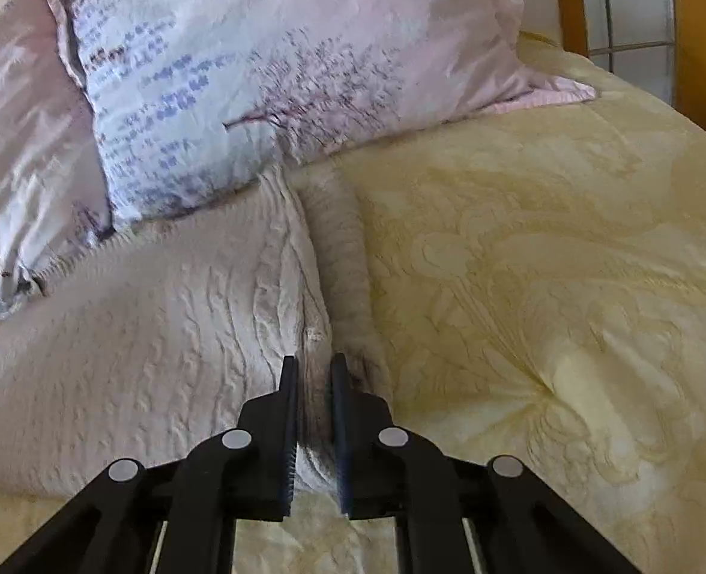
Question: Estimate the distance between the camera and the surface at (328, 96). (in inches) Just the number.
Answer: 9.8

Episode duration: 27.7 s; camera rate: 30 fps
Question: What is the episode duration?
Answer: The episode duration is 27.7 s.

Question: From where this photo was taken, how far away is the yellow patterned bedspread seen at (585, 274)? (in inches) Just the number.
Answer: 6.6

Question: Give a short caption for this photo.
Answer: Gripper at a folded knit on a bed

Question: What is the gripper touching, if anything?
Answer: It appears to have the edge of a folded beige cable-knit item between its fingers.

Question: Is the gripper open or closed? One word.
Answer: Open

